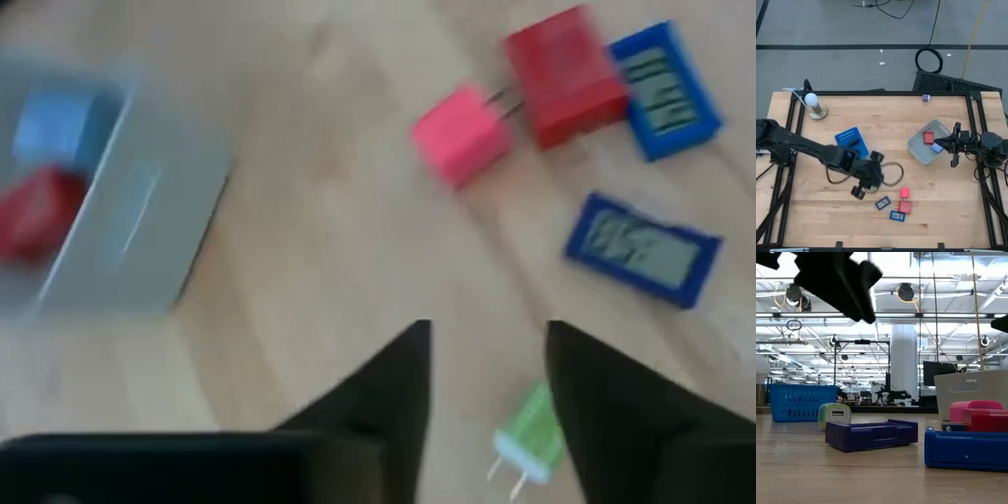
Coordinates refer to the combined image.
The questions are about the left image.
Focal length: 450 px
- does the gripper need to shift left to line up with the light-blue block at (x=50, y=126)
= Yes
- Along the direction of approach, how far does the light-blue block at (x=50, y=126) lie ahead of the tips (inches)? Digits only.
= 8.0
